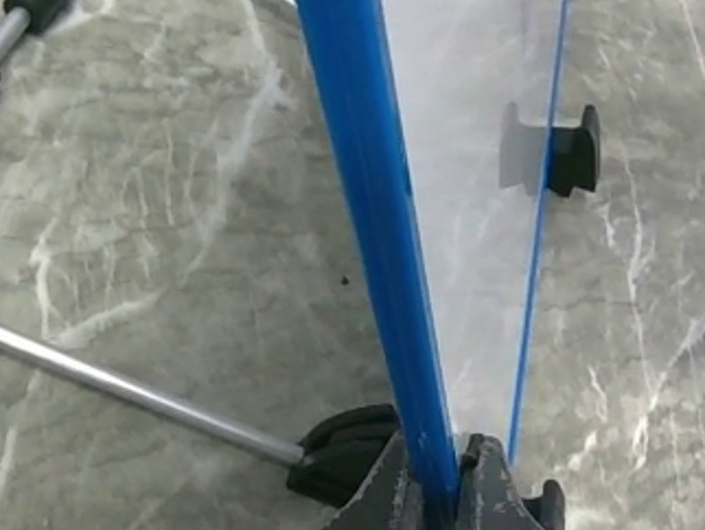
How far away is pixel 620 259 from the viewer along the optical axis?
0.316 meters

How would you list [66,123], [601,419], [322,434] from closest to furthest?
[322,434] < [66,123] < [601,419]

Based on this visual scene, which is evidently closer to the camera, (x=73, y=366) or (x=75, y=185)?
(x=73, y=366)

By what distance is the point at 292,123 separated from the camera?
276 millimetres

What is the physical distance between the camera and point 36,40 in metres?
0.250

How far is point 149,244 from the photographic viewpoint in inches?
9.09

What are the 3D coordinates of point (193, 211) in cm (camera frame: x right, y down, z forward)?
(-4.2, -1.4, 24.2)

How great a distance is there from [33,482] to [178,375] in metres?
0.041

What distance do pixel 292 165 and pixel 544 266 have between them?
0.092m

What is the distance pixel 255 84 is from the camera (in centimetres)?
27.8

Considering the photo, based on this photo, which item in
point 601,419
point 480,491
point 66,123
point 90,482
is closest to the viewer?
point 480,491

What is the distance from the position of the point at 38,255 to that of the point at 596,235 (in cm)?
19.3

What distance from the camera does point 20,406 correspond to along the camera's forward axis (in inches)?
7.69

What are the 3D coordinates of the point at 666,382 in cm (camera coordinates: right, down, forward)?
(11.2, 4.1, 29.2)

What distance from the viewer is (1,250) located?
8.39 inches

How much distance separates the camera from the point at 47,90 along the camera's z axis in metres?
0.243

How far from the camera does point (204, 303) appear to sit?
0.229 metres

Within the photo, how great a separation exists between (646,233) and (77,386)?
22.4cm

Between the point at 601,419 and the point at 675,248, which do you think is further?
the point at 675,248

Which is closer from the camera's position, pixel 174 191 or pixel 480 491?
pixel 480 491

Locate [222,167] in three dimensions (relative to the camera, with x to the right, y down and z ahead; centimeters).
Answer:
(-3.6, -2.7, 25.5)

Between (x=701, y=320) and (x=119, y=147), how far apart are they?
21.8 centimetres
